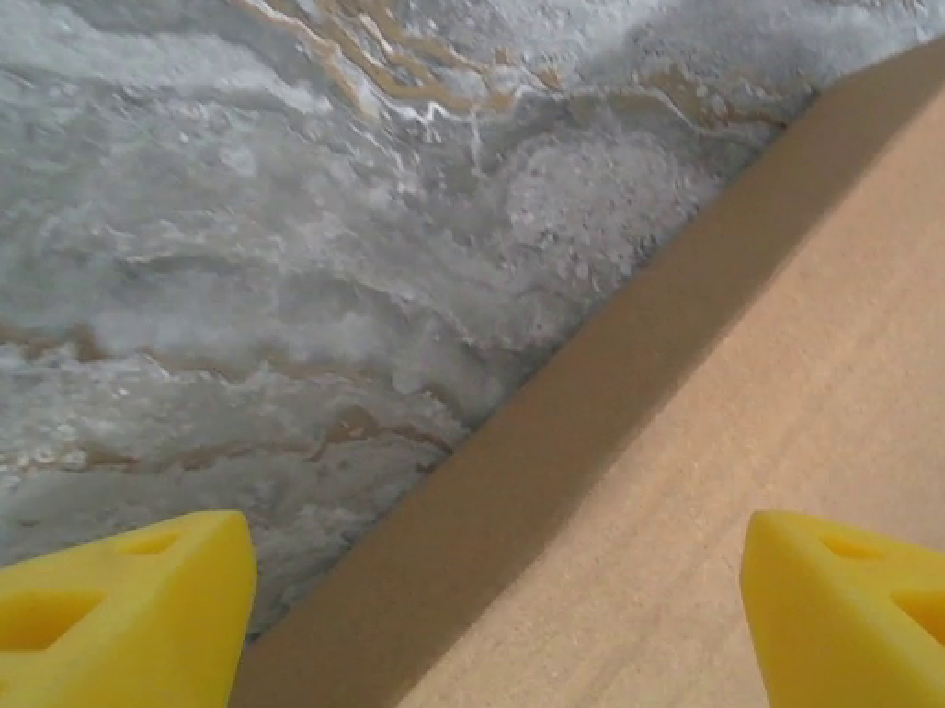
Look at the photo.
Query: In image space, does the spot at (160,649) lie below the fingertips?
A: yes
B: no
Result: A
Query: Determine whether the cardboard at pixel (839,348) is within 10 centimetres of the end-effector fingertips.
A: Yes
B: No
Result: A
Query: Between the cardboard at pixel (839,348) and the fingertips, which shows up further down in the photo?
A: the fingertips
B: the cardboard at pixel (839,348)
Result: A
